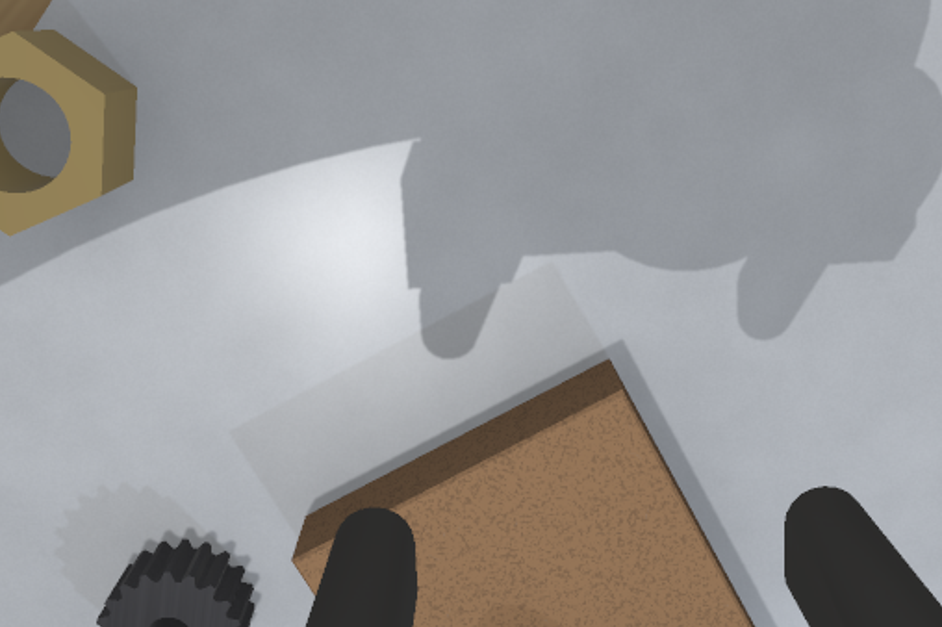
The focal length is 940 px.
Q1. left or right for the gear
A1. left

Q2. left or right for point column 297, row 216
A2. left

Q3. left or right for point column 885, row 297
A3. right

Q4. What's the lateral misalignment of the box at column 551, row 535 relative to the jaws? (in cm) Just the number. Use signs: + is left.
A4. +0.5

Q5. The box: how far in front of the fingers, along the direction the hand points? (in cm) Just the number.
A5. 5.9

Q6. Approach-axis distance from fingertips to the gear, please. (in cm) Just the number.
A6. 6.4

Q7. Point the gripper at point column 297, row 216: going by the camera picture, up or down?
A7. up

